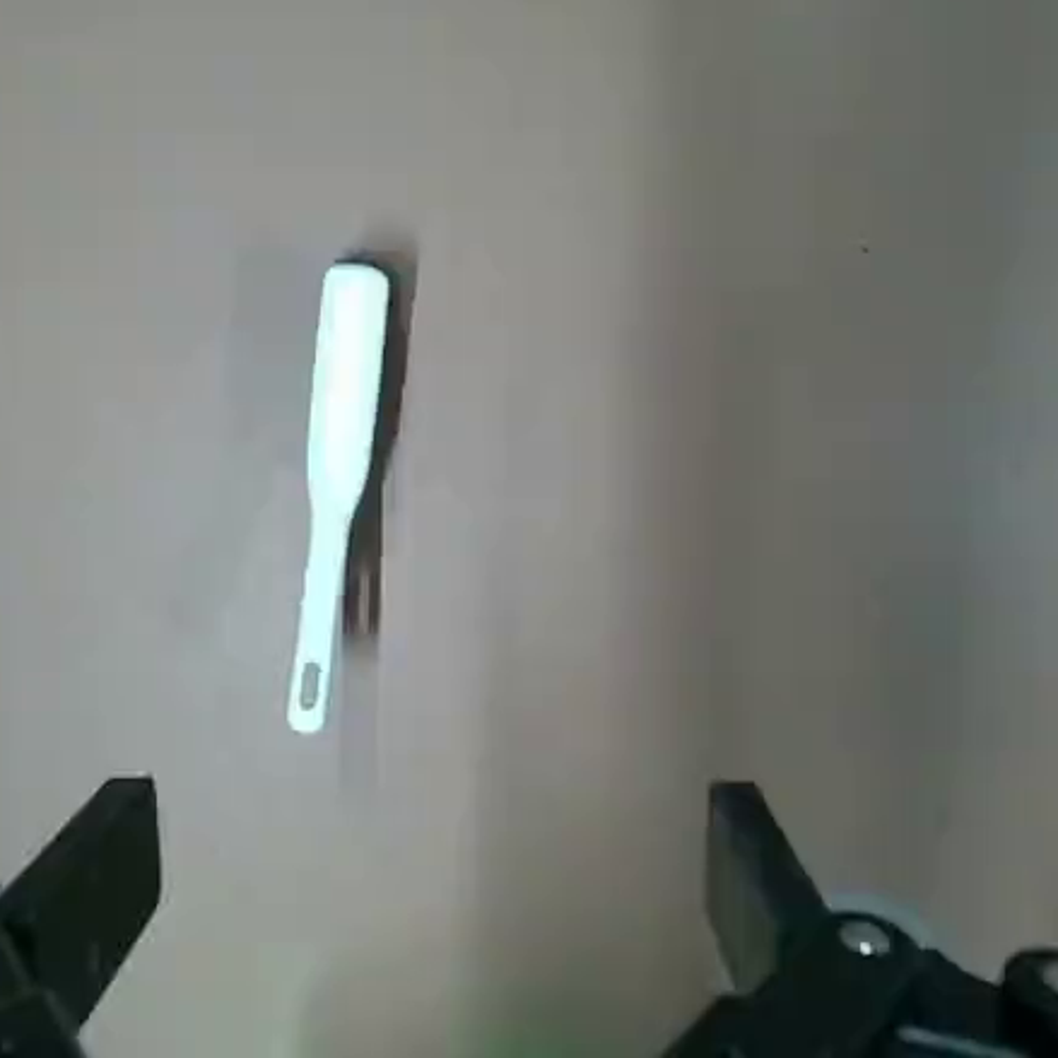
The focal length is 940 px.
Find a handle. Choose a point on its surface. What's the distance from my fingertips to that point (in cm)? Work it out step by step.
Where the fingertips would meet: pixel (439, 796), depth ≈ 15.6 cm
Handle: pixel (309, 695), depth ≈ 55.3 cm
Forward = object depth − fingertip depth = 55.3 − 15.6 = 39.7 cm
Right of the fingertips ≈ -9.7 cm
Down from the fingertips ≈ 6.9 cm
Distance = √(forward² + right² + down²) = √(39.7² + (-9.7)² + 6.9²) = 41.4 cm
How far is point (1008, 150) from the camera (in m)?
0.574
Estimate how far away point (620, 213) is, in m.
0.585
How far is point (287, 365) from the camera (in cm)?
60.5
